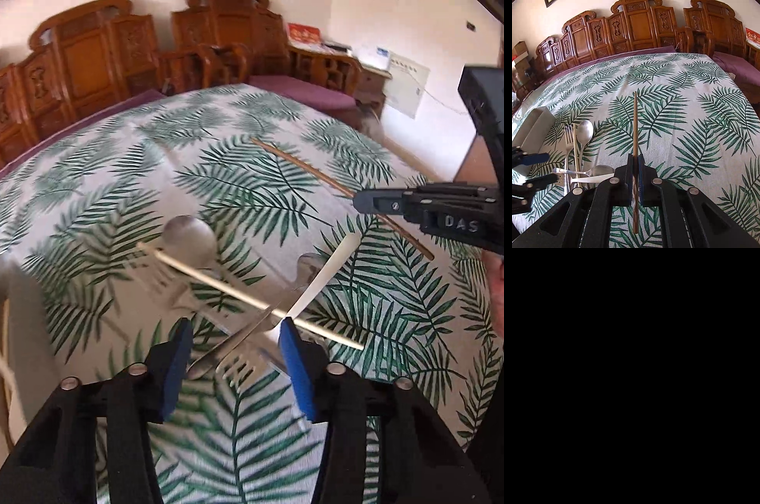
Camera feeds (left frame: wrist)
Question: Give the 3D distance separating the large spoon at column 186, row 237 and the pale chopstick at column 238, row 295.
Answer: 65 millimeters

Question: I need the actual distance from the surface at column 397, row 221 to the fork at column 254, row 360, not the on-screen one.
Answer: 222 millimeters

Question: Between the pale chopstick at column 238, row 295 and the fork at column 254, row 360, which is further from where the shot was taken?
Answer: The pale chopstick

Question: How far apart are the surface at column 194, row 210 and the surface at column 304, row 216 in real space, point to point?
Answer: 108 millimeters

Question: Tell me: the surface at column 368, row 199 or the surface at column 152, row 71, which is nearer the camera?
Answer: The surface at column 368, row 199

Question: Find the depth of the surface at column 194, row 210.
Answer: 229 millimeters

